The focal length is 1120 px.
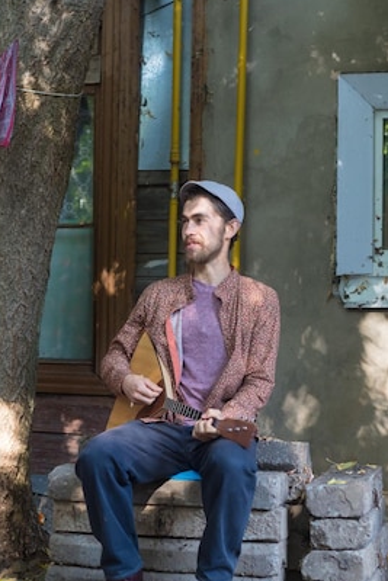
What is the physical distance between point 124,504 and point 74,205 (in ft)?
10.3

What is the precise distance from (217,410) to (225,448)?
0.22 metres

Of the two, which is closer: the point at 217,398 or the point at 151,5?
the point at 217,398

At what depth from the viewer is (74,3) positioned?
5.49 meters

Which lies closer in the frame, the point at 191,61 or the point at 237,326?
the point at 237,326

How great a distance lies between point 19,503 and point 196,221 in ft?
5.76

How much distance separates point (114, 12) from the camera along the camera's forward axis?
6.90 metres

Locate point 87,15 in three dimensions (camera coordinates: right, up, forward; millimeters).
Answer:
(-522, 1357, 5526)

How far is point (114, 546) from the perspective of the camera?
4.27 m

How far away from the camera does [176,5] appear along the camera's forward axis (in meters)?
6.77

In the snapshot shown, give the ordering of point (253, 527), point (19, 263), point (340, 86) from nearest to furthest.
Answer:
1. point (253, 527)
2. point (19, 263)
3. point (340, 86)

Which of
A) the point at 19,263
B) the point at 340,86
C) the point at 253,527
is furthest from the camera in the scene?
the point at 340,86

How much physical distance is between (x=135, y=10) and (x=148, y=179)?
104cm

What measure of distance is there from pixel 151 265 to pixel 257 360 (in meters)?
2.31

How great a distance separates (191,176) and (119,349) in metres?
2.16

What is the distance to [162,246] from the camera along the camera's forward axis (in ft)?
22.3

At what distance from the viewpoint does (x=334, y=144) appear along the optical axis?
6.58 m

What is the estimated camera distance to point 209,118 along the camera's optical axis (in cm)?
673

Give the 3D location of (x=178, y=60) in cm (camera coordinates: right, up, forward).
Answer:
(-10, 139, 674)

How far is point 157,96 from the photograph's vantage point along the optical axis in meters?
6.87

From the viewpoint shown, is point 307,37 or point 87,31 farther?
point 307,37

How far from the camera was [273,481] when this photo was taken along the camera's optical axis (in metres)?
4.43

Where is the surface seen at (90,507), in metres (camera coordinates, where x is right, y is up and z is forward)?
(-0.40, -0.83, 4.27)
